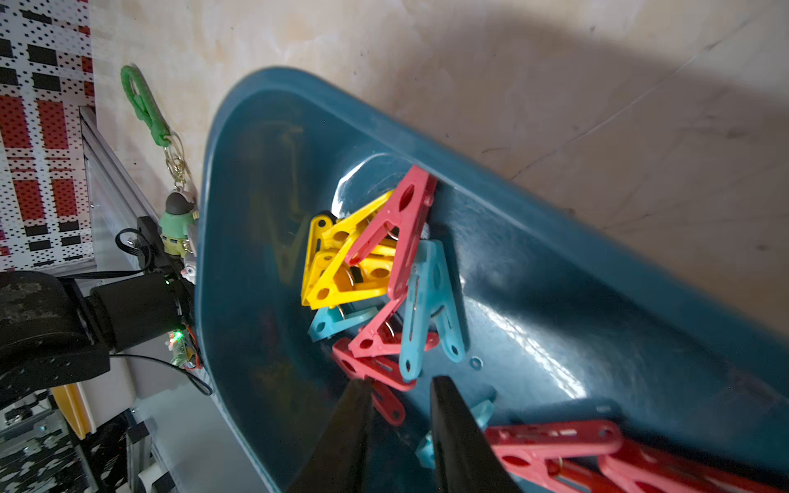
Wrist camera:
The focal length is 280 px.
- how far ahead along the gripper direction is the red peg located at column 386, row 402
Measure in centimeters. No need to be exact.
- 4 cm
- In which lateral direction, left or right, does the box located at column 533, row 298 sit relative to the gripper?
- right
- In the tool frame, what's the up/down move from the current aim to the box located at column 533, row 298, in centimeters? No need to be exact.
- up by 2 cm
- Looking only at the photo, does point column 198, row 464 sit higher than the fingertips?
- no
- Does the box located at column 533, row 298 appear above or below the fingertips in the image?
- above
